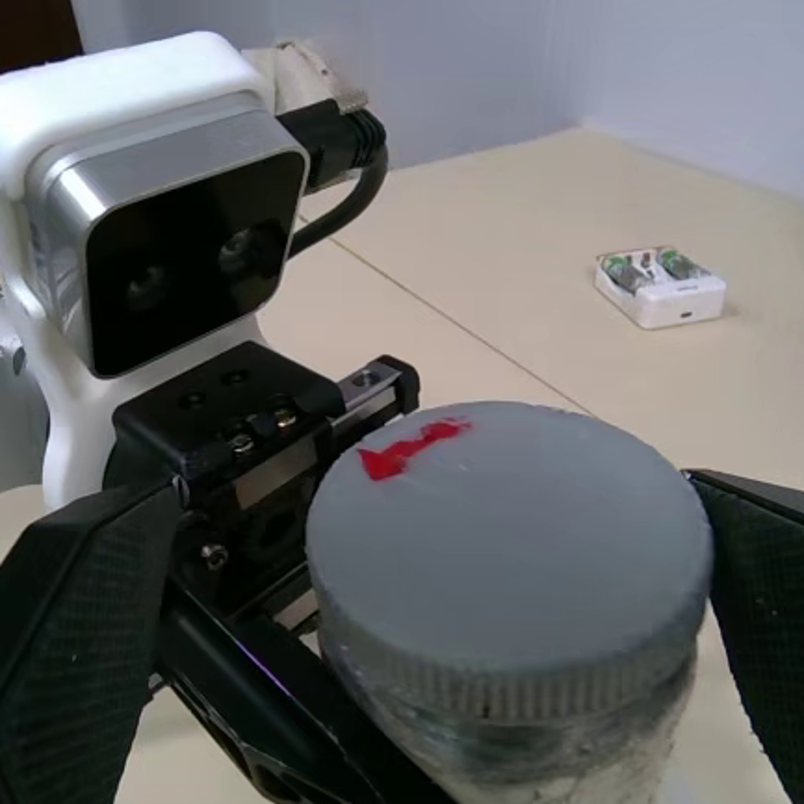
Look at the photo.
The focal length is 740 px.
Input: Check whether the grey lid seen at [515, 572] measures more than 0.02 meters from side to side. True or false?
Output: true
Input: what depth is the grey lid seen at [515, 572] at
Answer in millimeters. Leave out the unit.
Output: 81
